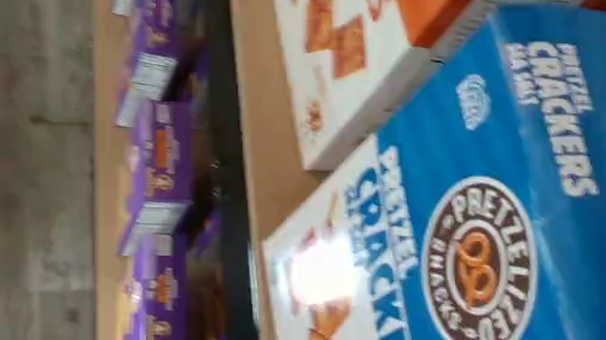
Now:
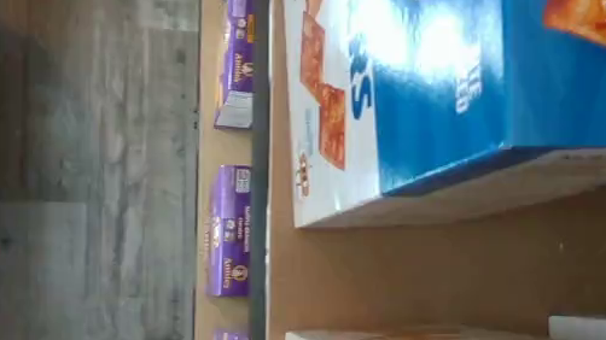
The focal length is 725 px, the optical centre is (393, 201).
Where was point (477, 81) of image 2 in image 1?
out of view
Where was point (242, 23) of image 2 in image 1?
[153, 285]
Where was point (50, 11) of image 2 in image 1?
out of view
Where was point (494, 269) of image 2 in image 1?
out of view
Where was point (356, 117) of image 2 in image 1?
out of view
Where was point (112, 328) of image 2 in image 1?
out of view
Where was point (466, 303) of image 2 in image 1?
out of view
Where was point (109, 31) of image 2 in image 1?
out of view
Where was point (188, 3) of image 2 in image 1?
[81, 261]
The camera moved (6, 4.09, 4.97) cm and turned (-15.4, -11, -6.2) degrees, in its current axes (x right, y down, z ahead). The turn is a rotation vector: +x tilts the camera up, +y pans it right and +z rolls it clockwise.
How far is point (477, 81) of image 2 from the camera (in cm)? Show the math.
In image 1: out of view, so can't triangulate
Depth: about 14.0 cm
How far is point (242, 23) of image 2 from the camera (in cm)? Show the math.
In image 1: (153, 285)
Lens distortion: small
Corrected for the turn = (153, 285) rotated by (15.4, 11, 6.2) degrees = (302, 71)
Parallax in x = 302 - 242 = 60 px
Pixels from centre = 302 - 393 = -91 px
Depth = (focal length * move right - pixels from centre * move ahead) / parallax = (725 * 6 - (-91) * 4.97) / 60 = (4350 - (-452.27)) / 60 = 4802.27 / 60 = 80.0 cm
